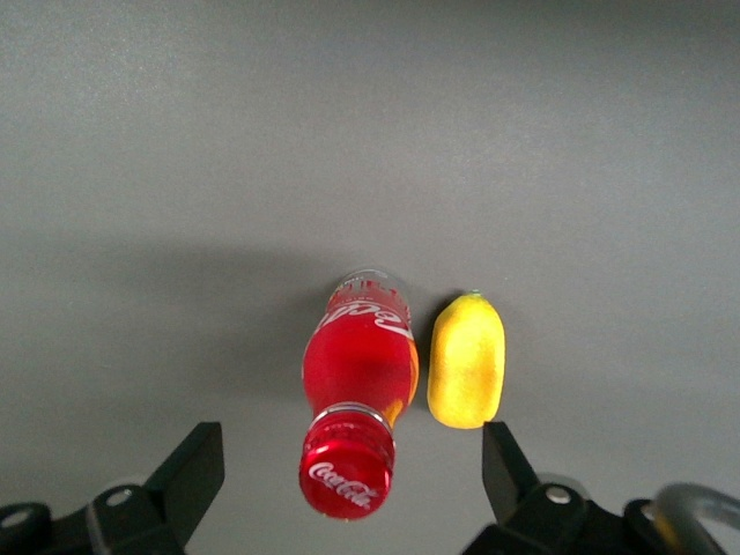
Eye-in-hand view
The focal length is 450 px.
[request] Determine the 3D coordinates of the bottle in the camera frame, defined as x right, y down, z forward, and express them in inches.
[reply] -0.2, 1.1, 6.3
